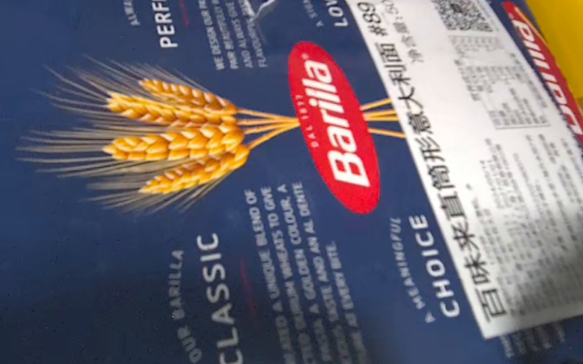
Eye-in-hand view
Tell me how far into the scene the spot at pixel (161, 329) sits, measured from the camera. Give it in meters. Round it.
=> 0.10 meters
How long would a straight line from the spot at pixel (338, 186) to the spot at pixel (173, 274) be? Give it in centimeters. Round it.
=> 5 centimeters
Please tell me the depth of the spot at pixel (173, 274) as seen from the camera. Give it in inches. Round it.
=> 4 inches
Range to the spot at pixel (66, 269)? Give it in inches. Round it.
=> 4 inches
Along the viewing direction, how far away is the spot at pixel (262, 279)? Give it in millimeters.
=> 112 millimeters
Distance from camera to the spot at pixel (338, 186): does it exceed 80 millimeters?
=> Yes
